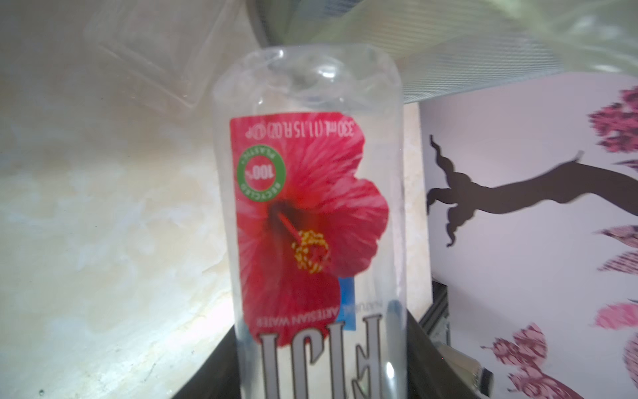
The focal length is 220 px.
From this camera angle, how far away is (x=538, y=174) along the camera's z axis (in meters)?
0.395

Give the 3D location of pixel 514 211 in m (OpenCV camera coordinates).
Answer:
(0.372, 0.039, 0.431)

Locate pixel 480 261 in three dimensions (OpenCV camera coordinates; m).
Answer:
(0.350, 0.148, 0.495)

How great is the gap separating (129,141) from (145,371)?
16.2cm

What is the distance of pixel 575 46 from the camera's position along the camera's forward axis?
102 mm

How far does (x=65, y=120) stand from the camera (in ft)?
0.458

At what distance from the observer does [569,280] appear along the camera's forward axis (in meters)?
0.395

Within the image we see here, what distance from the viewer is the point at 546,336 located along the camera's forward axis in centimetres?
43.6

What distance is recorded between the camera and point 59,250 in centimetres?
13.9

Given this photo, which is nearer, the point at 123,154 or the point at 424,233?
the point at 123,154

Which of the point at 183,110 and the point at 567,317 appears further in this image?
the point at 567,317

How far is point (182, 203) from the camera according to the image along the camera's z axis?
0.598 ft

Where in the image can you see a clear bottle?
(311, 213)

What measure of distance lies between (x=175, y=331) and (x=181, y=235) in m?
0.073

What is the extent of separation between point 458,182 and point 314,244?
0.536 meters

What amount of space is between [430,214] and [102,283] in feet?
1.910

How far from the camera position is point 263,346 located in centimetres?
5.4

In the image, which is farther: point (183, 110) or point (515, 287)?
point (515, 287)
